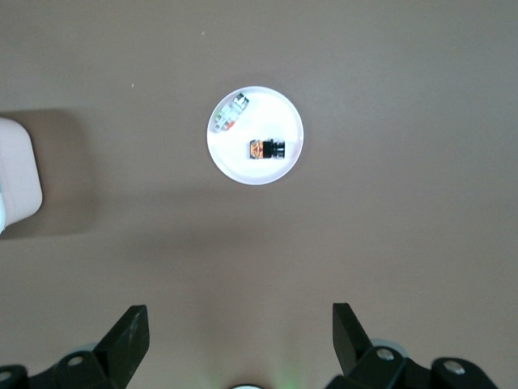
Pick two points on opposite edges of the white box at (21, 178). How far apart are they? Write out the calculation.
True size ≈ 18.0 cm
Edges: (21, 126), (21, 219)
Size in pixels = 219 - 126 = 93 px
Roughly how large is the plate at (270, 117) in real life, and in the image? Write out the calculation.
True size ≈ 18.6 cm
Edges: (255, 86), (255, 184)
Size in pixels = 184 - 86 = 98 px
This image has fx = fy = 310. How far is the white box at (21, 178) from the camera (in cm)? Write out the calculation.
Distance = focal length × true size / size in pixels = 310 × 18.0 / 93 = 60.0 cm
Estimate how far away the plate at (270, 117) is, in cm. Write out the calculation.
Distance = focal length × true size / size in pixels = 310 × 18.6 / 98 = 58.8 cm
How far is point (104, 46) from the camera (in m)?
0.590
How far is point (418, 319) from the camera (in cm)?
67.6
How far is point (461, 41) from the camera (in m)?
0.575
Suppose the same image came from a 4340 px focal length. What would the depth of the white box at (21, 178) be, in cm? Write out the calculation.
Distance = focal length × true size / size in pixels = 4340 × 18.0 / 93 = 840.0 cm
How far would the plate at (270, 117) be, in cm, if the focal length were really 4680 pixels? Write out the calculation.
Distance = focal length × true size / size in pixels = 4680 × 18.6 / 98 = 888.2 cm
